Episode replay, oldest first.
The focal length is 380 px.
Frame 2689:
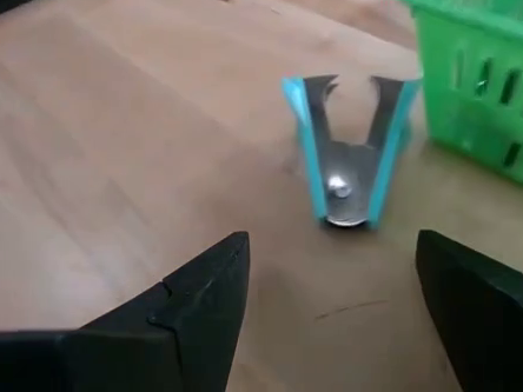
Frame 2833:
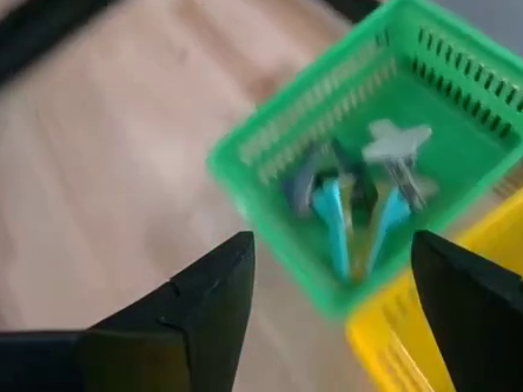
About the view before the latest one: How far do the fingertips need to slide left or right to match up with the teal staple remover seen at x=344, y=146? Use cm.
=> 0.5 cm to the right
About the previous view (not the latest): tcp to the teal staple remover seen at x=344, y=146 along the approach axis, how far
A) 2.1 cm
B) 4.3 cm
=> B)
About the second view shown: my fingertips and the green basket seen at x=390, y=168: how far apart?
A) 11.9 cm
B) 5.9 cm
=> A)
